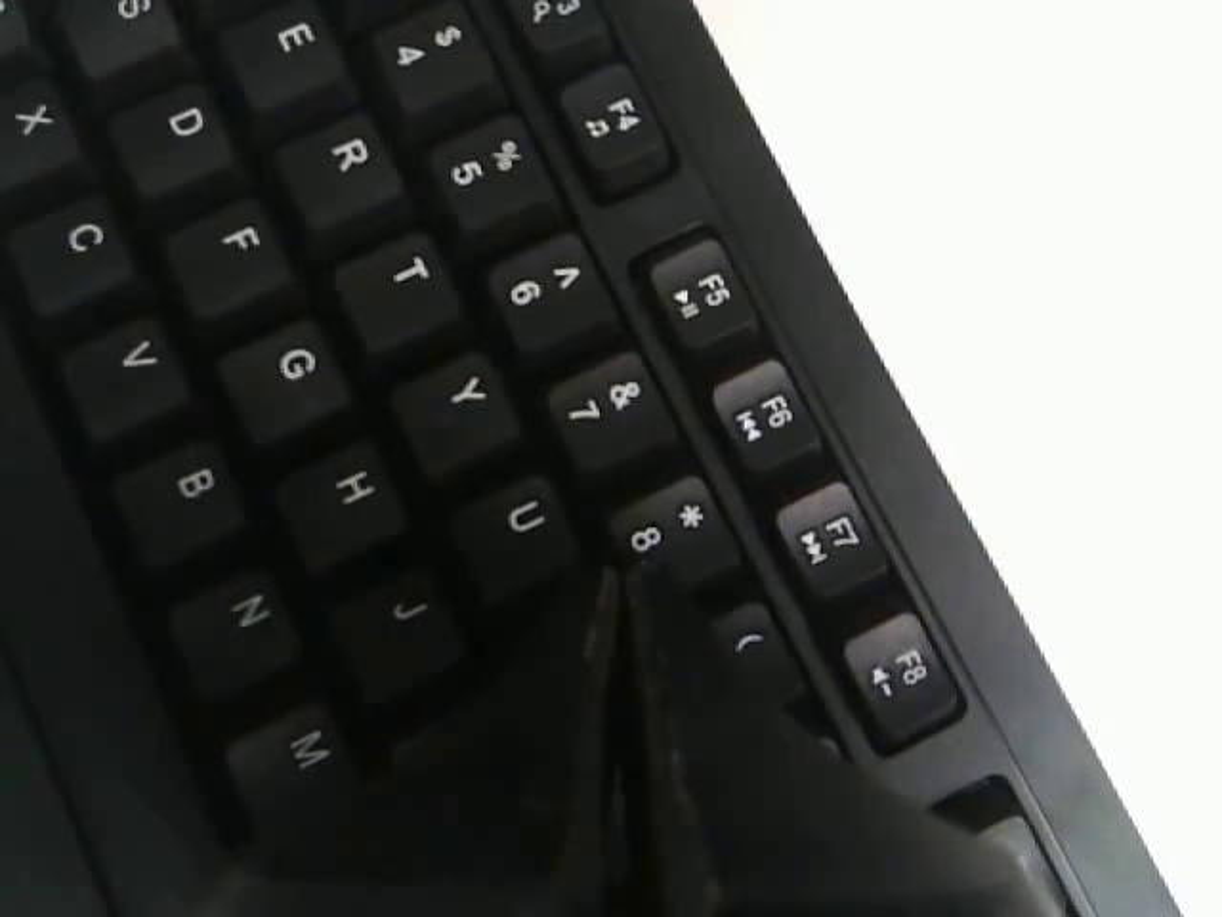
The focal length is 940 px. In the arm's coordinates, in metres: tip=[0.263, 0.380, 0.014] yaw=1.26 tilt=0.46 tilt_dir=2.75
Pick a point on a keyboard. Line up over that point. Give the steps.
Keyboard: pixel (409, 314)
Going straight down, the gripper lands at: (619, 679)
Offset right in the picture ~ -0.030 m
Offset up in the picture ~ 0.048 m
Picture right, in the arm's axes = (cos(yaw), sin(yaw)) = (cos(1.26), sin(1.26)) = (0.306, 0.952)
Picture up, in the arm's axes = (-sin(yaw), cos(yaw)) = (-0.952, 0.306)
Move = offset right * picture right + offset up * picture up = -0.030 * (0.306, 0.952) + 0.048 * (-0.952, 0.306) = (-0.055, -0.014) m
Target = tip + move = (0.263, 0.380) + (-0.055, -0.014) = (0.208, 0.366) m
Distance to move = sqrt((-0.055)**2 + (-0.014)**2) = 0.057 m
Lined up to begin with (within 0.02 m)? 0.057 >= 0.02, so no
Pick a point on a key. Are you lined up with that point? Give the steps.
Key: pixel (235, 639)
Going straight down, the gripper lands at: (619, 679)
Offset right in the picture ~ -0.050 m
Offset up in the picture ~ 0.005 m
Picture right, in the arm's axes = (cos(yaw), sin(yaw)) = (cos(1.26), sin(1.26)) = (0.306, 0.952)
Picture up, in the arm's axes = (-sin(yaw), cos(yaw)) = (-0.952, 0.306)
Move = offset right * picture right + offset up * picture up = -0.050 * (0.306, 0.952) + 0.005 * (-0.952, 0.306) = (-0.020, -0.046) m
Target = tip + move = (0.263, 0.380) + (-0.020, -0.046) = (0.243, 0.334) m
Distance to move = sqrt((-0.020)**2 + (-0.046)**2) = 0.050 m
Lined up (within 0.02 m)? 0.050 >= 0.02, so no
